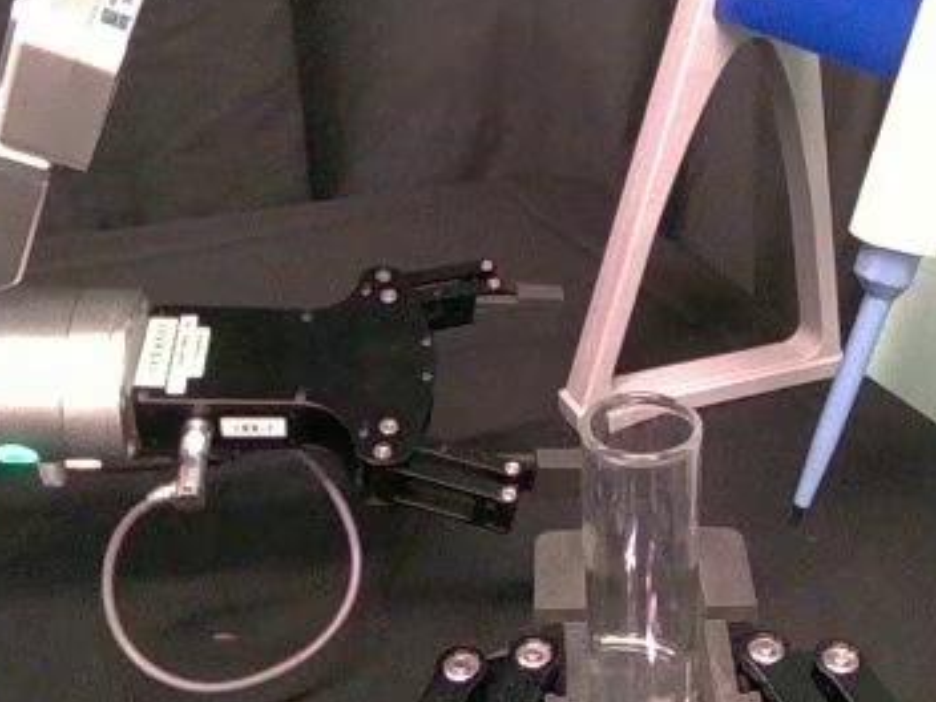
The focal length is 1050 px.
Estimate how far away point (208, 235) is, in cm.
72.7
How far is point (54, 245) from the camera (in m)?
0.702
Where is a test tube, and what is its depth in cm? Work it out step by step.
Location: (642, 570)
Edges: (585, 588), (699, 584)
Apparent span = √((699 − 585)² + (588 − 584)²) = 114 px
Actual span ≈ 1.6 cm
Depth = focal length × actual span ÷ apparent span = 1050 × 1.6 ÷ 114 = 14.7 cm
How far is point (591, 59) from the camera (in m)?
0.833
